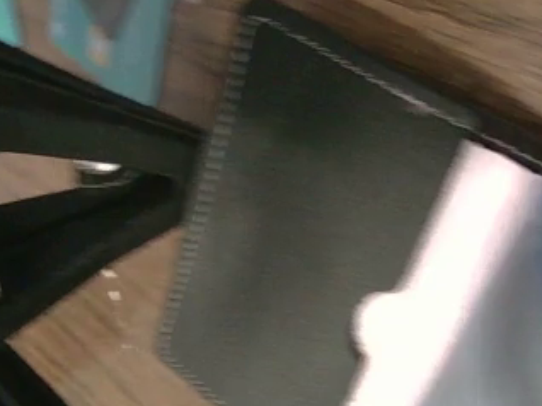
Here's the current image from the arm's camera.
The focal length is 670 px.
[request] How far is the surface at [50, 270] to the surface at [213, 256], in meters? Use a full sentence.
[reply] A string stretched from the surface at [50, 270] to the surface at [213, 256] would measure 0.039 m.
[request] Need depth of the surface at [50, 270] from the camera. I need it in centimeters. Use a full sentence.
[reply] Measured from the camera, the surface at [50, 270] is 15.3 cm away.
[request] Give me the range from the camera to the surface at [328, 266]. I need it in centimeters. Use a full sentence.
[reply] Looking through the camera, the surface at [328, 266] is about 14.8 cm away.
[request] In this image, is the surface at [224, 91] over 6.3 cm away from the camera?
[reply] yes
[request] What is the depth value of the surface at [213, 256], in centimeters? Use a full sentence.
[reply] The depth of the surface at [213, 256] is 16.8 cm.
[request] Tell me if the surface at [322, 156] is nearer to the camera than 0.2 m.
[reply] yes
